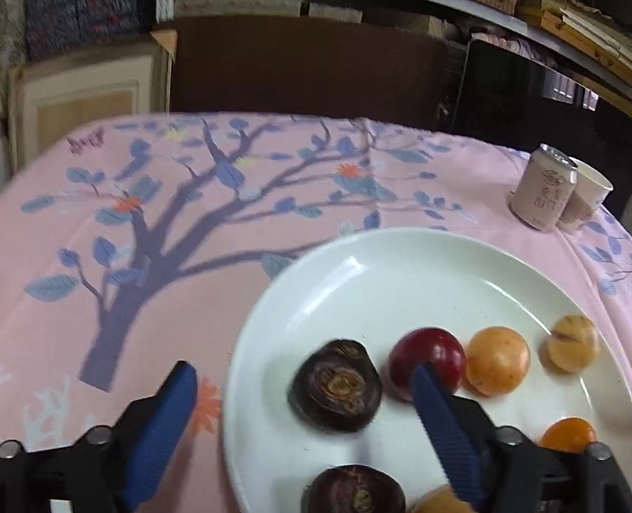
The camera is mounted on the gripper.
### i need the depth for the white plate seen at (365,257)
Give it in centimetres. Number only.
22.1

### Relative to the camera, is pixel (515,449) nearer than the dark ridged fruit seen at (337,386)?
Yep

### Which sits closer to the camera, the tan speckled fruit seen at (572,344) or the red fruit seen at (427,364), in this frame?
red fruit

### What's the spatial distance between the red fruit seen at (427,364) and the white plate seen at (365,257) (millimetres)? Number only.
116

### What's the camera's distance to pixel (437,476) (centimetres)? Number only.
13.9

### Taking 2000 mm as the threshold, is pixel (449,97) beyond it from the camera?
Nope

